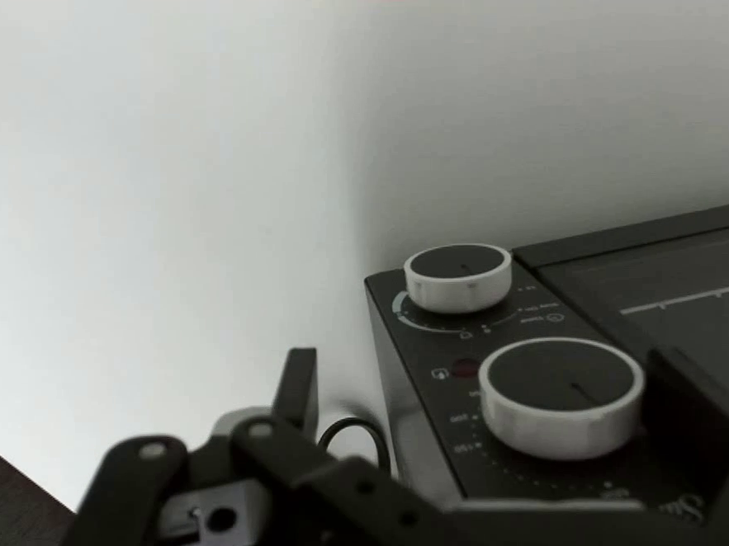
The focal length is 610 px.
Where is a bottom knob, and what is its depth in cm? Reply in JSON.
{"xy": [458, 289], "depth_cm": 22.3}
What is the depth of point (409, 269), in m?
0.24
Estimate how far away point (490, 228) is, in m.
0.32
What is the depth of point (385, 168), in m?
0.30
